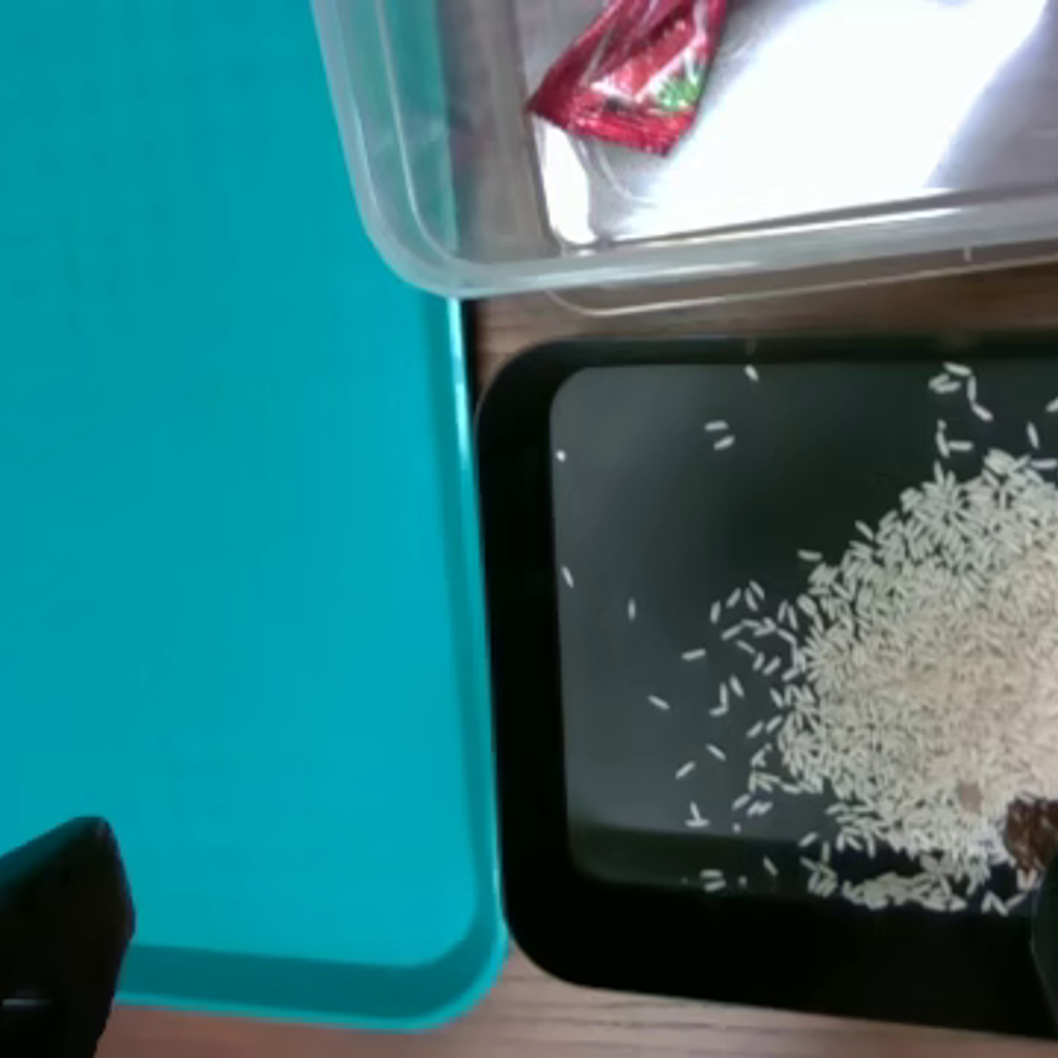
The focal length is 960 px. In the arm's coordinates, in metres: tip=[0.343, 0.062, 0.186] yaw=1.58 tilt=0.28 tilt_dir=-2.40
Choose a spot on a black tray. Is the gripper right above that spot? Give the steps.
Black tray: at (680, 518)
Where the gripper would land: (703, 502)
Gap right in the image ≈ -0.007 m
Gap up in the image ≈ -0.005 m
Image right, in the arm's axes = (cos(yaw), sin(yaw)) = (cos(1.58), sin(1.58)) = (-0.009, 1.000)
Image up, in the arm's axes = (-sin(yaw), cos(yaw)) = (-1.000, -0.009)
Move = gap right × image right + gap up × image up = -0.007 × (-0.009, 1.000) + (-0.005) × (-1.000, -0.009) = (0.005, -0.007) m
Goal = tip + move = (0.343, 0.062) + (0.005, -0.007) = (0.348, 0.055) m
Length of the move = √(0.005² + (-0.007)²) = 0.009 m
Lined up (within 0.02 m)? 0.009 < 0.02, so yes
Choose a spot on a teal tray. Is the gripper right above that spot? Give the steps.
Teal tray: at (60, 395)
Where the gripper would land: (703, 502)
Gap right in the image ≈ -0.212 m
Gap up in the image ≈ 0.027 m
Image right, in the arm's axes = (cos(yaw), sin(yaw)) = (cos(1.58), sin(1.58)) = (-0.009, 1.000)
Image up, in the arm's axes = (-sin(yaw), cos(yaw)) = (-1.000, -0.009)
Move = gap right × image right + gap up × image up = -0.212 × (-0.009, 1.000) + 0.027 × (-1.000, -0.009) = (-0.025, -0.212) m
Goal = tip + move = (0.343, 0.062) + (-0.025, -0.212) = (0.318, -0.150) m
Length of the move = √((-0.025)² + (-0.212)²) = 0.213 m
Lined up (within 0.02 m)? 0.213 ≥ 0.02, so no
